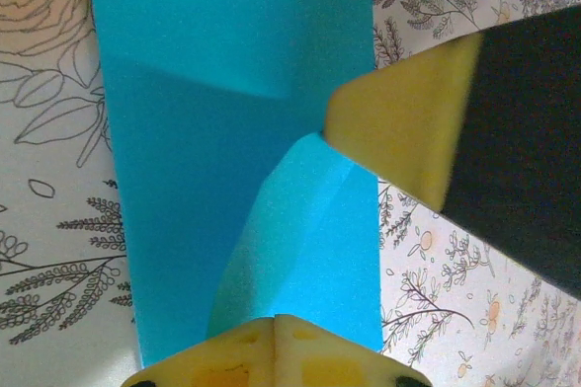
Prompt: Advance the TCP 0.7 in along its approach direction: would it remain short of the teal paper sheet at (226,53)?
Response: Yes.

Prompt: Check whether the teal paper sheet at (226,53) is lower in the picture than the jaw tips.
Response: No.

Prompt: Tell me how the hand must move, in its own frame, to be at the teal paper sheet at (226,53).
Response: 0.5 in left / 2.4 in up / 1.6 in forward.

